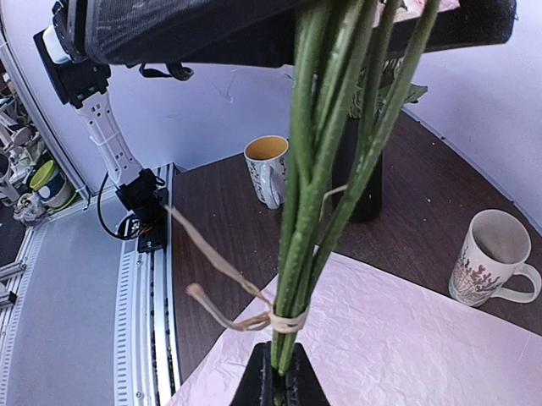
<question>Tell which is farther away: the stems at (286, 348) or pixel (439, 151).</question>
<answer>Pixel (439, 151).</answer>
<question>Tell which is farther away: the tan ribbon at (284, 321) or pixel (488, 189).</question>
<answer>Pixel (488, 189).</answer>
<question>Tell which is farther away: pixel (132, 364) or pixel (423, 112).</question>
<answer>Pixel (423, 112).</answer>
<question>Work out how far the stems at (286, 348) is from pixel (439, 151). Measure in inches. A rough figure will do.</question>
<answer>28in.</answer>
<question>Has pixel (229, 74) got more than 20in of space between it and the camera?</question>
<answer>Yes.</answer>
<question>Is it more than 40in from the camera to pixel (52, 225)?</question>
<answer>No.</answer>
<question>Depth reading at pixel (176, 186), in inches? A rough figure will do.</question>
<answer>28in.</answer>
<question>Distance of pixel (176, 186) relative to the tan ribbon at (284, 321), in inches? A rough figure will do.</question>
<answer>27in.</answer>
